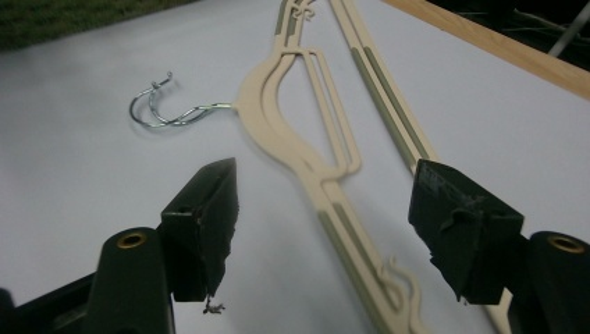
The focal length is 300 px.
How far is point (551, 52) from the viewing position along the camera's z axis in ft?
4.214

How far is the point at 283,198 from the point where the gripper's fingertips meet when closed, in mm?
88

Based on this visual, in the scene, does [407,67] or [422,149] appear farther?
[407,67]

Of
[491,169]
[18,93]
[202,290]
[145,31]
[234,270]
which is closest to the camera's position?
[202,290]

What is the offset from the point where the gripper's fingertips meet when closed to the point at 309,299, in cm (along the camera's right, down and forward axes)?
(-0.1, 6.4, 4.8)

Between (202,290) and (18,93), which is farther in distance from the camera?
(18,93)

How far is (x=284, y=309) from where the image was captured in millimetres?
157

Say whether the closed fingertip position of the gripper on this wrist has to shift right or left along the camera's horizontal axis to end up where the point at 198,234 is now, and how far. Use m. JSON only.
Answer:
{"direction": "left", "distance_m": 0.031}

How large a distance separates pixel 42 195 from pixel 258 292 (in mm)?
151

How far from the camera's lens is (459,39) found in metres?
0.330

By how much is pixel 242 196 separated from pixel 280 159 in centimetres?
3.9

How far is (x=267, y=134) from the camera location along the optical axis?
228mm

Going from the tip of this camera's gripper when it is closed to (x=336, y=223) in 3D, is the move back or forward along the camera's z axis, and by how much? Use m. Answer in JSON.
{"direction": "forward", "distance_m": 0.074}

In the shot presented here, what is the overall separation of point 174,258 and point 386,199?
15.6 centimetres

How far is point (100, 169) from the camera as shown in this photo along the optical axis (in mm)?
204

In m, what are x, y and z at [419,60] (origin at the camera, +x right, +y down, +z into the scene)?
(0.125, -0.106, 0.300)

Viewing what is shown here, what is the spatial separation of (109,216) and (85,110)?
10.5cm

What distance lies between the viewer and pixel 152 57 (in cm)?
28.2

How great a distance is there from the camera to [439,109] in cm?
25.7

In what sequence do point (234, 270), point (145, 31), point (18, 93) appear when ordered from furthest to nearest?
point (145, 31)
point (18, 93)
point (234, 270)

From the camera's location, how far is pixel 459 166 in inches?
8.67

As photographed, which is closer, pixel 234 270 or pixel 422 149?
pixel 234 270

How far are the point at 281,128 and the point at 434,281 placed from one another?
0.144 metres

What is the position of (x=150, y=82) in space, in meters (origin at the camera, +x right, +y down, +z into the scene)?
(-0.124, -0.072, 0.260)

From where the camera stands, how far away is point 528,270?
0.206ft

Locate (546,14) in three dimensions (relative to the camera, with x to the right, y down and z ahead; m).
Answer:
(1.390, -0.840, 1.662)

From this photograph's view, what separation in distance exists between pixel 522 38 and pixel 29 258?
205.4 cm
